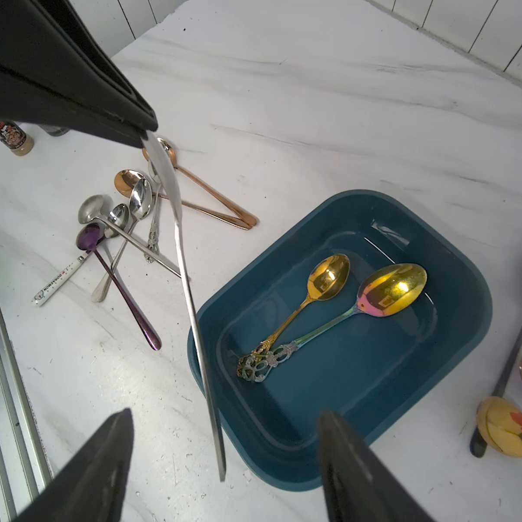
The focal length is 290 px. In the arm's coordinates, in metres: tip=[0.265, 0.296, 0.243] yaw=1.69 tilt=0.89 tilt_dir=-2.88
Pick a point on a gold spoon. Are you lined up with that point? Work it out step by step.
Gold spoon: pixel (249, 218)
Going straight down, the gripper lands at: (263, 408)
Error right in the picture ≈ -0.009 m
Error up in the picture ≈ 0.205 m
Picture right, in the arm's axes = (cos(yaw), sin(yaw)) = (cos(1.69), sin(1.69)) = (-0.119, 0.993)
Picture up, in the arm's axes = (-sin(yaw), cos(yaw)) = (-0.993, -0.119)
Move = error right × picture right + error up × picture up = -0.009 × (-0.119, 0.993) + 0.205 × (-0.993, -0.119) = (-0.202, -0.033) m
Target = tip + move = (0.265, 0.296) + (-0.202, -0.033) = (0.063, 0.263) m
Length of the move = √((-0.202)² + (-0.033)²) = 0.205 m
Lined up (within 0.02 m)? 0.205 ≥ 0.02, so no
